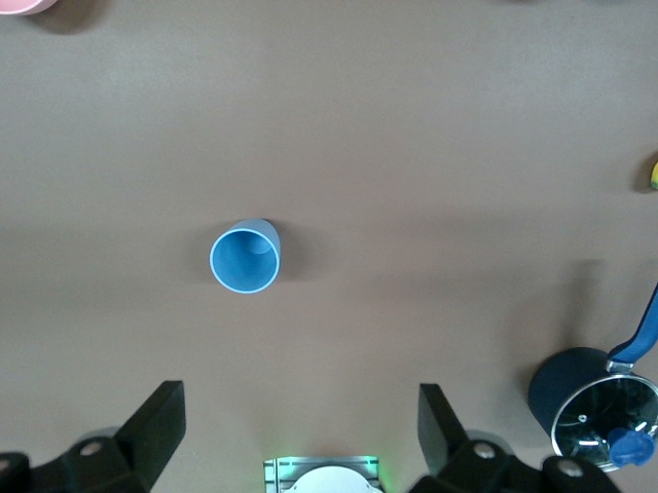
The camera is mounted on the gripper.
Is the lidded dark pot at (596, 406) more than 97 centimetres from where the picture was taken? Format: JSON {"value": false}
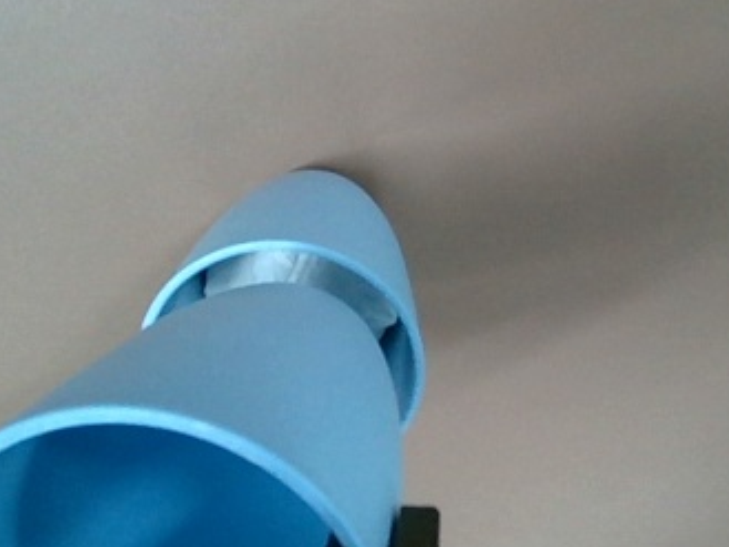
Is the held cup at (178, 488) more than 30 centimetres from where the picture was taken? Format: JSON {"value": false}
